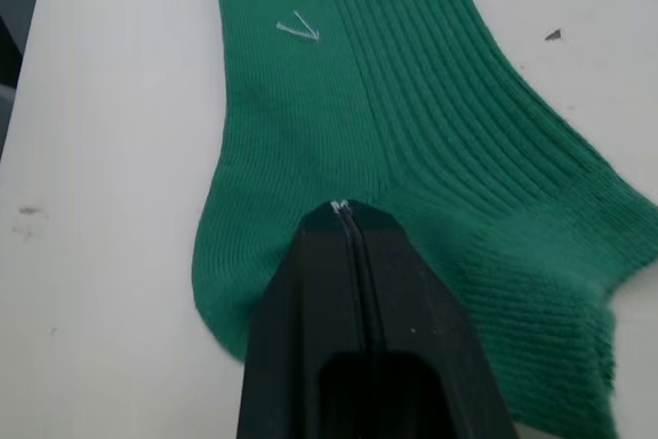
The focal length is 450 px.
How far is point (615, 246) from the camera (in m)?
0.089
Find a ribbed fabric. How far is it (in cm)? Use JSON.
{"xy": [396, 69], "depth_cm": 12.3}
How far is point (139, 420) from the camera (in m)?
0.089
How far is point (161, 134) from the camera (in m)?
0.123
